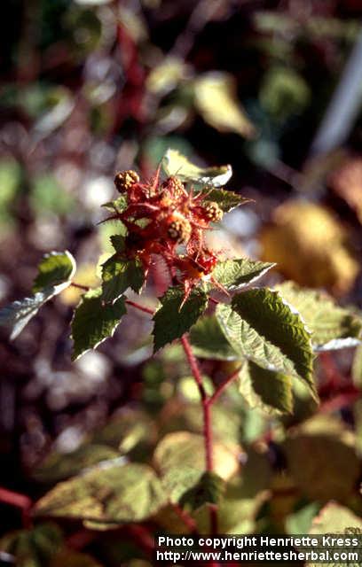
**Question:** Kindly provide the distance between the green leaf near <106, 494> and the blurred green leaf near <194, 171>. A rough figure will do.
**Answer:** Roughly 194 mm

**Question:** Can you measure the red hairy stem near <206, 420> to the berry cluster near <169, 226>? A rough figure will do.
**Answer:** Roughly 123 mm

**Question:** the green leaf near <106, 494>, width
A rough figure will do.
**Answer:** Roughly 33 mm

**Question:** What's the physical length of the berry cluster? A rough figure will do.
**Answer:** Roughly 61 mm

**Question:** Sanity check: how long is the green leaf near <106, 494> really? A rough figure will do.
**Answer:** Roughly 71 mm

